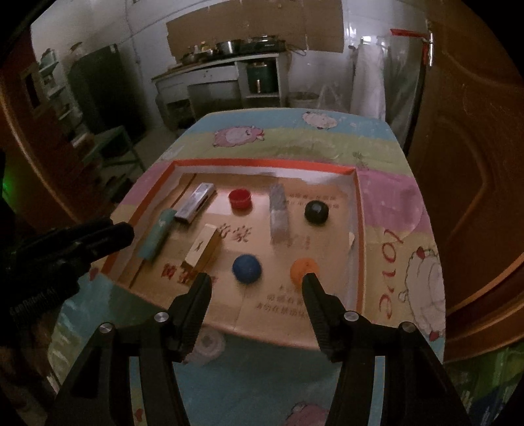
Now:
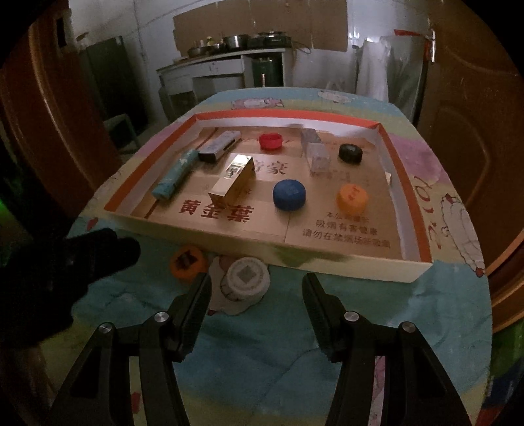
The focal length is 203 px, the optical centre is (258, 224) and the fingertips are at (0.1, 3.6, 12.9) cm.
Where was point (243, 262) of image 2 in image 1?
[205, 331]
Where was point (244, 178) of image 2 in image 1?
[211, 247]
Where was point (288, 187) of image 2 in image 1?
[244, 265]
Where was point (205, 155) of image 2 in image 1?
[179, 219]
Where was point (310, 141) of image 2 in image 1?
[273, 205]
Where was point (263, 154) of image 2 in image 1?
[231, 216]
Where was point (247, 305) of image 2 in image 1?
[208, 360]
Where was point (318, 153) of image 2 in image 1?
[277, 224]
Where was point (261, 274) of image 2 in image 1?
[216, 342]
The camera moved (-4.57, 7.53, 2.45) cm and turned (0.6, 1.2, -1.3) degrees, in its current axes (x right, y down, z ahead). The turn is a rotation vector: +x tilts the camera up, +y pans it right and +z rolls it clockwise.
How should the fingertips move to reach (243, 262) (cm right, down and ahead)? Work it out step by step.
Same point in image 1: (205, 331)
Lens distortion: too large to triangulate
Estimated depth ~ 14.1 cm
Right of the camera = (x - centre x) * depth / focal length = (243 - 258) * 14.1 / 203 = -1.0 cm
Down from the camera = (y - centre y) * depth / focal length = (262 - 224) * 14.1 / 203 = 2.6 cm
Offset = (right, down, depth) - fingertips = (-1.0, 2.6, 14.1) - (0.1, 3.6, 12.9) = (-1.1, -1.0, 1.2) cm
Is that point where the fingertips would close? maybe
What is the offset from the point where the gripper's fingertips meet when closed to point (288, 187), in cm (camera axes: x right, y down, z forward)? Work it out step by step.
Same point in image 1: (244, 265)
Lens distortion: small
Corrected for the turn = (244, 265) rotated by (-0.6, -1.2, 1.3) degrees = (239, 267)
Disparity in y = 267 - 187 = 80 px
Pixels from centre = 267 - 224 = 43 px
Depth = (focal length * move down - pixels from centre * move ahead) / disparity = (203 * 7.53 - 43 * 2.45) / 80 = (1528.59 - 105.35) / 80 = 1423.24 / 80 = 17.8 cm
Right of the camera = (x - centre x) * depth / focal length = (288 - 258) * 17.8 / 203 = 2.6 cm
Down from the camera = (y - centre y) * depth / focal length = (187 - 224) * 17.8 / 203 = -3.2 cm
Offset = (right, down, depth) - fingertips = (2.6, -3.2, 17.8) - (0.1, 3.6, 12.9) = (2.5, -6.8, 4.9) cm
Is that point where the fingertips would close? no
